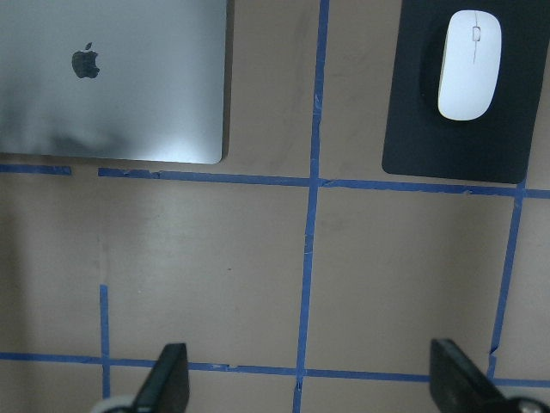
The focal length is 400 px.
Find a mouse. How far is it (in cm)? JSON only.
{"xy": [470, 64], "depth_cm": 41.4}
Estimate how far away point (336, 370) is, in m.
0.502
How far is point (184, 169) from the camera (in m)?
0.460
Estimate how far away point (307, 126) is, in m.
0.450
